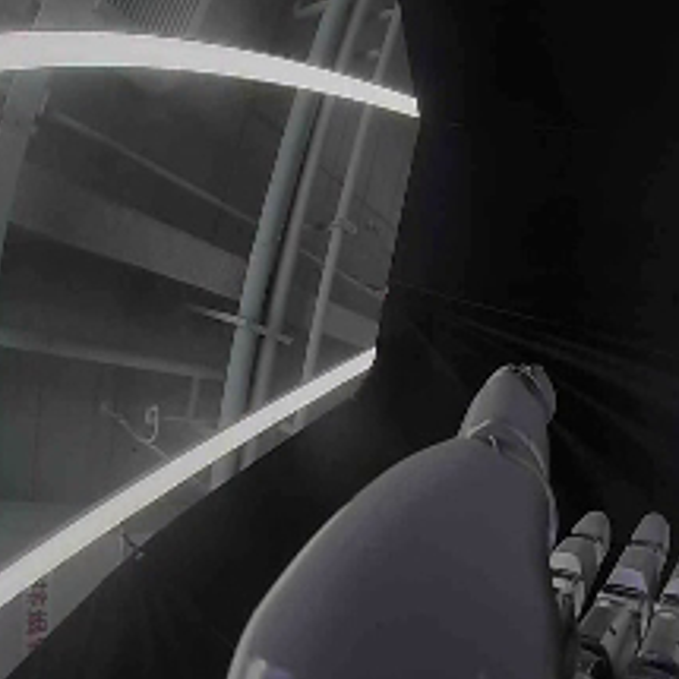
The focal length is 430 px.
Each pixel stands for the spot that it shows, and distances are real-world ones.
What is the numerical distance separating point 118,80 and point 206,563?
6.598ft

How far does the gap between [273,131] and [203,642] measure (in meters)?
2.53

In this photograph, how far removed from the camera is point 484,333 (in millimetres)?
1445

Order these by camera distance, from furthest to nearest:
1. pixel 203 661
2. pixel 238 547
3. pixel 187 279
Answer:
pixel 187 279 → pixel 238 547 → pixel 203 661

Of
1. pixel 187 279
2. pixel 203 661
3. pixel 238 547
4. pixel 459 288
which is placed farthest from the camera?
pixel 187 279

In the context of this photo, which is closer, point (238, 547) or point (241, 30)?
point (238, 547)

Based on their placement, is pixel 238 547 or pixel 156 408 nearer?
pixel 238 547

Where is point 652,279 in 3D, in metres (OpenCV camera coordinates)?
(0.884, -0.166, 0.999)

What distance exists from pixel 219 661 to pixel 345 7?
3058 mm

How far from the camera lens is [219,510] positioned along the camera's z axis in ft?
3.81

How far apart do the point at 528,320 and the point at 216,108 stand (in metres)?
2.08

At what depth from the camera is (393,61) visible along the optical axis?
2.98 meters

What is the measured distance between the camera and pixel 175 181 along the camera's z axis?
2.38 metres

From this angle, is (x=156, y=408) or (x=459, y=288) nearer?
(x=459, y=288)

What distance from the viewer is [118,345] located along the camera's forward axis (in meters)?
2.37

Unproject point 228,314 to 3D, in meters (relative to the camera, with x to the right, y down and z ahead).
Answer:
(-0.711, -0.135, 2.754)

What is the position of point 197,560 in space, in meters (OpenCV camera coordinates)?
(-0.380, 0.430, 1.019)

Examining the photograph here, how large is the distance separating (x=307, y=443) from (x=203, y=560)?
0.48 m

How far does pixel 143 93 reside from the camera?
214.3 centimetres

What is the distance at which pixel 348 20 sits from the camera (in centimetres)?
280.0

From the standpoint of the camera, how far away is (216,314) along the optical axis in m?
2.59

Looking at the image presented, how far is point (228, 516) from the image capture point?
3.760 feet

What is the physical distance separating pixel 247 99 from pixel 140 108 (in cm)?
69.2
